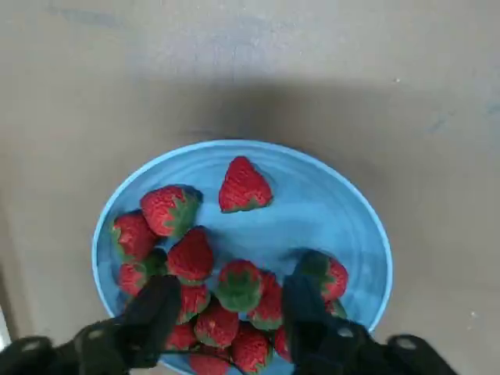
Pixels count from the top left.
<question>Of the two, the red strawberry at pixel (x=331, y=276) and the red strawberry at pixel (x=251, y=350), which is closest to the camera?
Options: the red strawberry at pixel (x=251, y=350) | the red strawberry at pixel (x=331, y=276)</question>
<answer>the red strawberry at pixel (x=331, y=276)</answer>
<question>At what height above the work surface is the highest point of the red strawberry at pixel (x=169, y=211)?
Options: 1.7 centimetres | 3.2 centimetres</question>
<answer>3.2 centimetres</answer>
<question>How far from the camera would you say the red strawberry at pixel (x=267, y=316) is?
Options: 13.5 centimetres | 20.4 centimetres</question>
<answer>20.4 centimetres</answer>
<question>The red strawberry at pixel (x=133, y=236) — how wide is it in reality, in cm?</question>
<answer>2.1 centimetres</answer>
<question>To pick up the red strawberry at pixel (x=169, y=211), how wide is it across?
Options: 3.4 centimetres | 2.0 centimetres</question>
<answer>3.4 centimetres</answer>
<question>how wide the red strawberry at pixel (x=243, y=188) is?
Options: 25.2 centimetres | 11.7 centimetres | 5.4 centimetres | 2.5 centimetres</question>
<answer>2.5 centimetres</answer>
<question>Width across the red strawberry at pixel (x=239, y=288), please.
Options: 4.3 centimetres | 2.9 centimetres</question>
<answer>2.9 centimetres</answer>
